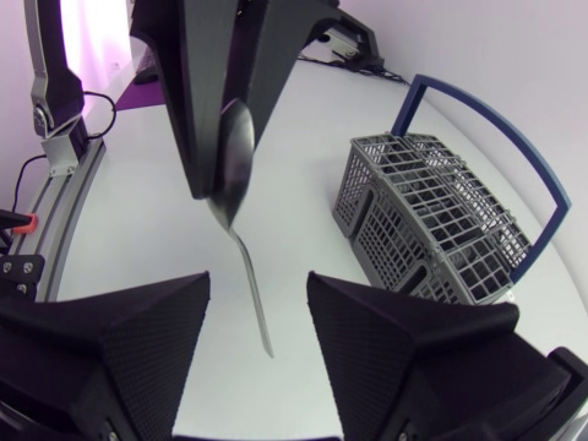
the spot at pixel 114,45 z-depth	183.6 cm
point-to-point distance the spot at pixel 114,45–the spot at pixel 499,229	297.1 cm
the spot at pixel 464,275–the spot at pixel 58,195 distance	48.2 cm
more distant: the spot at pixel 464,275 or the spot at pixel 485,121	The spot at pixel 485,121
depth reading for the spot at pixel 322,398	22.4 cm
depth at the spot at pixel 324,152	48.4 cm
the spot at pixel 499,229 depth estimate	23.2 cm
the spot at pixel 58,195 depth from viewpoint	28.4 cm
